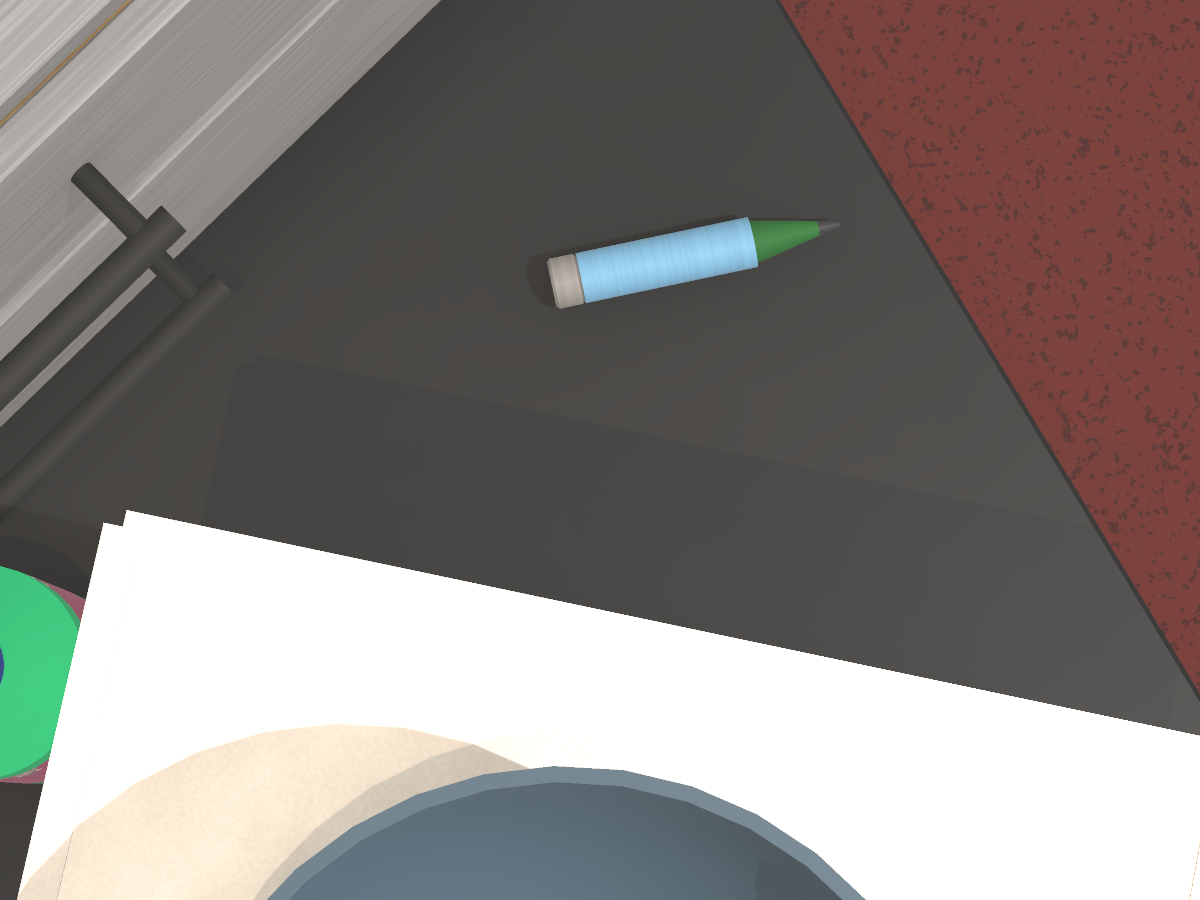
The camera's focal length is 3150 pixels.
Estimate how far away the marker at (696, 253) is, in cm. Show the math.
True size ≈ 10.4 cm
Edge pixels: (552, 284), (839, 223)
Apparent size = √((839 - 552)² + (284 - 223)²) = 293 px
Depth = focal length · true size / apparent size = 3150 · 10.4 / 293 = 111.8 cm
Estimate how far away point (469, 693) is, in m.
0.636
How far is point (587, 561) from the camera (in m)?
1.111
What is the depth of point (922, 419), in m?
1.116
